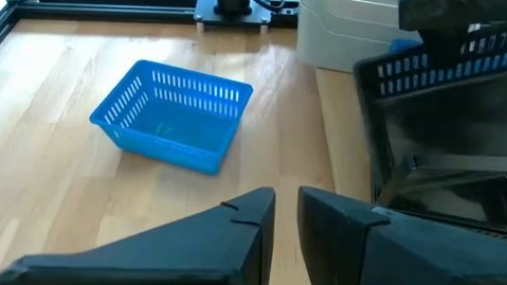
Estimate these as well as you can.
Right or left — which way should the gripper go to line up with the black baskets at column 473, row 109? right
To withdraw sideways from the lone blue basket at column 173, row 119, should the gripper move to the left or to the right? right
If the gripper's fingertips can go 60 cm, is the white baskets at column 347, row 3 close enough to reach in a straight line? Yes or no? yes
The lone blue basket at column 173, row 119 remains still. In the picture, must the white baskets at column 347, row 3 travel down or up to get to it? down
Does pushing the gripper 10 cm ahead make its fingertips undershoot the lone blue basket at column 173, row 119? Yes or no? yes
